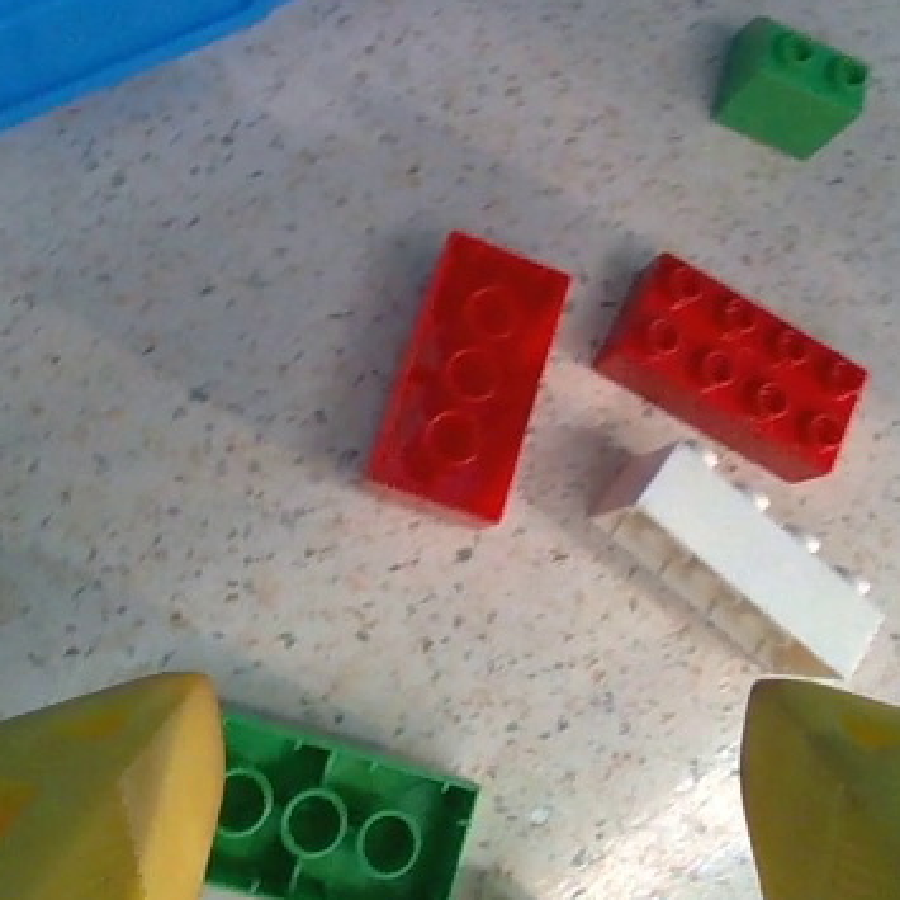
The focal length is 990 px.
Prompt: Which of the small green lego @ (x=789, y=82) or the upturned green lego @ (x=335, y=822) sits with a smaller gap to the image's lower border?
Options: the small green lego | the upturned green lego
Response: the upturned green lego

Prompt: Pick the item nearer the photo's right edge: the small green lego @ (x=789, y=82) or the upturned green lego @ (x=335, y=822)?
Options: the upturned green lego | the small green lego
Response: the small green lego

Prompt: If you packed items into a bag while scanning the picture left to right, would the small green lego @ (x=789, y=82) go in after the upturned green lego @ (x=335, y=822)?
Options: yes | no
Response: yes

